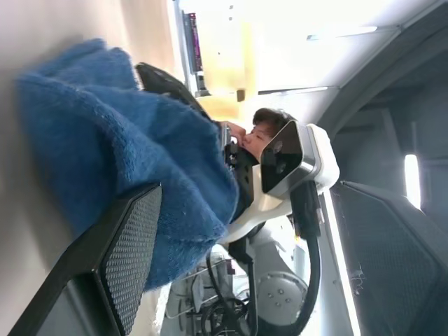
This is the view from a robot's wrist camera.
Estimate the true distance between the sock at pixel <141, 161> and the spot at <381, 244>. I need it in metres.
0.078 m.
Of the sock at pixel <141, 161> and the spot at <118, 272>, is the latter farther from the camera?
No.
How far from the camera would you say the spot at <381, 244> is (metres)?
0.074 m.
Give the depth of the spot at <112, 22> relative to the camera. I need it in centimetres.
18.0 cm.
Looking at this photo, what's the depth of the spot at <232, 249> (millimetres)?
228 mm.
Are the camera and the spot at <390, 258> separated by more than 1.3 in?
Yes.
